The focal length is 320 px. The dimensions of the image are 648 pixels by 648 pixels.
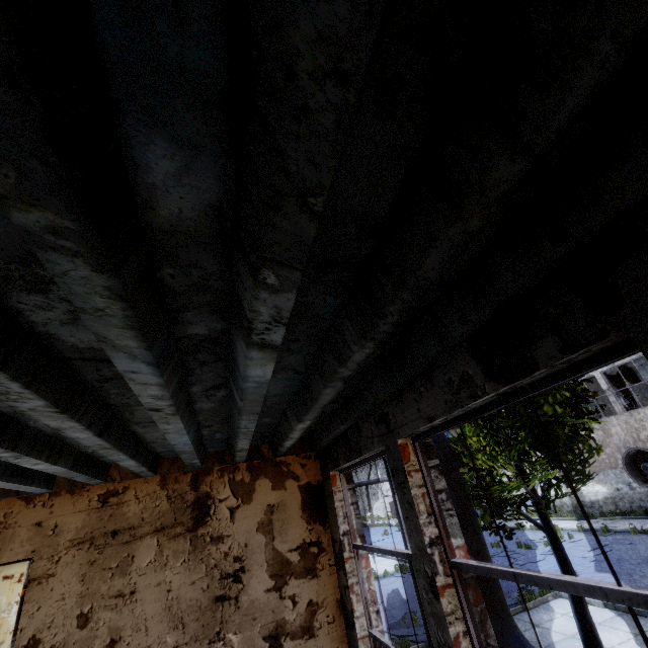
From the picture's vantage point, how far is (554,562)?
1388 centimetres

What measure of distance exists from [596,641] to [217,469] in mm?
7077

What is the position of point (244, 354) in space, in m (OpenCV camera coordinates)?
(-0.36, 0.14, 1.48)

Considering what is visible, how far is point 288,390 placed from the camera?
2.54 metres

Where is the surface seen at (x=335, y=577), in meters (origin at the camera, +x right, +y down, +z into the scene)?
(0.14, 3.09, 3.95)

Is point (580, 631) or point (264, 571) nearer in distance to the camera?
point (264, 571)

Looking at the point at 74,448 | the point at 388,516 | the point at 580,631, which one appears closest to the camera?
the point at 74,448

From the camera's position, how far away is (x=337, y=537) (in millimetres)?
3896

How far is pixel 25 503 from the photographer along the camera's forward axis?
3580 mm

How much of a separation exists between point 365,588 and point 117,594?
2.62 m

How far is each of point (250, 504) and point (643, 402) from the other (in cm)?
4431

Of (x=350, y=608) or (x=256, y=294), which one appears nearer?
(x=256, y=294)

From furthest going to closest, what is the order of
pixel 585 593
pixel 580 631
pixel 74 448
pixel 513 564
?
1. pixel 513 564
2. pixel 580 631
3. pixel 74 448
4. pixel 585 593

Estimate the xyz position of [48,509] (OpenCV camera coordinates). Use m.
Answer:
(-3.07, 2.07, 3.60)

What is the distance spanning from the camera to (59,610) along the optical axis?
10.6ft

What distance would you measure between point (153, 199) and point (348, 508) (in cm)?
406

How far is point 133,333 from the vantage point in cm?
116

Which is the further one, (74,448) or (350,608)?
(350,608)

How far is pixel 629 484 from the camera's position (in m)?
19.2

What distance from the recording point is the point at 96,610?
331cm

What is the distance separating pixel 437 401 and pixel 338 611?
135 inches

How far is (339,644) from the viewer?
12.0ft

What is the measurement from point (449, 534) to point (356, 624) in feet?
7.17
